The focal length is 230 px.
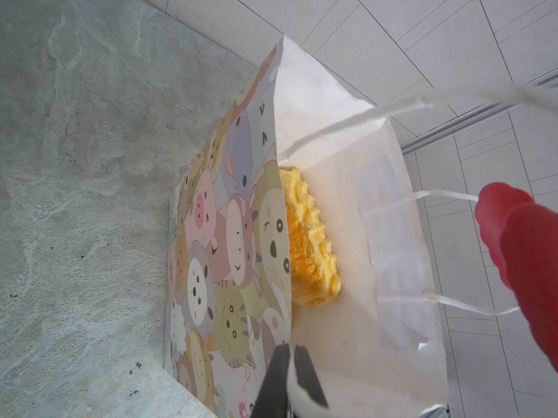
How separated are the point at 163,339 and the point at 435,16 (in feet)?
2.279

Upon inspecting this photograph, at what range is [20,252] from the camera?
0.788ft

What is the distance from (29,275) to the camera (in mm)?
240

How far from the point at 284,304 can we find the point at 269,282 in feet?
0.046

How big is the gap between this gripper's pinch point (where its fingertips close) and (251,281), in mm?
43

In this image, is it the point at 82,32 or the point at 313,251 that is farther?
the point at 82,32

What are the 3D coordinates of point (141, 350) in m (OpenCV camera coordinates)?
(-0.161, 0.155, 0.274)

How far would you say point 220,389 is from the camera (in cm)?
15.1

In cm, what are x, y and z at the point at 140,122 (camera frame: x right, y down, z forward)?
(-19.3, -11.2, 33.9)

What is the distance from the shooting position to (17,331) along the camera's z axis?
0.737 feet

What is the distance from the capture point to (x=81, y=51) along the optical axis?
32.0 centimetres

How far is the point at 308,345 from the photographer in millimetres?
236

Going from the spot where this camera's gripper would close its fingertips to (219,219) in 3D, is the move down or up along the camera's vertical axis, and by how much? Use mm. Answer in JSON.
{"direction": "up", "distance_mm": 47}

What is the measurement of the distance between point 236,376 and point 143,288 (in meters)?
0.213

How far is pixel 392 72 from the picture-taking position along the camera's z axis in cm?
58.1

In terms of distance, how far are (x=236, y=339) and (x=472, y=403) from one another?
0.868m

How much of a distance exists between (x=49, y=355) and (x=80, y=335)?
0.084ft

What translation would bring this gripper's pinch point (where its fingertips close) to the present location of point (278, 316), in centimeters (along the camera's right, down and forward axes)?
(-0.3, -1.0, 1.1)

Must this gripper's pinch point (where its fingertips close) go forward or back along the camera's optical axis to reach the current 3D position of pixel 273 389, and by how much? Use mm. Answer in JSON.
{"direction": "back", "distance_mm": 26}

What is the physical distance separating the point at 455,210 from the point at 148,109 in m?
0.855

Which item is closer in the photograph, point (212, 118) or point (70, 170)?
point (70, 170)

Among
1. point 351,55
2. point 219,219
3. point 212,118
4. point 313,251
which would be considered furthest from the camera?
point 351,55

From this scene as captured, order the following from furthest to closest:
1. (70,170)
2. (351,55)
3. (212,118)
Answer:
(351,55) → (212,118) → (70,170)

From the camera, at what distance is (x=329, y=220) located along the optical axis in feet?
0.859

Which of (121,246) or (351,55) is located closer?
(121,246)

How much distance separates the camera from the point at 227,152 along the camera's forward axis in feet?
0.561

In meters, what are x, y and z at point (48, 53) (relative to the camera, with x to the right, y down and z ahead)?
(-0.273, -0.173, 0.298)
